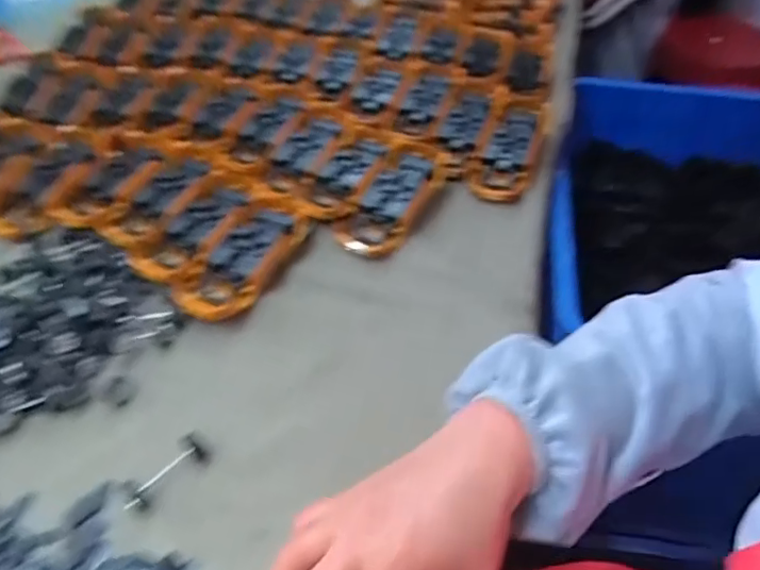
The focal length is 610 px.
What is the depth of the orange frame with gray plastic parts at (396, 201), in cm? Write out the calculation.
Endpoints: (434, 150), (353, 252)
Actual size ≈ 12.3 cm
Apparent size = √((434 − 353)² + (252 − 150)²) = 130 px
Distance from the camera = focal length × actual size / apparent size = 610 × 12.3 / 130 = 57.7 cm
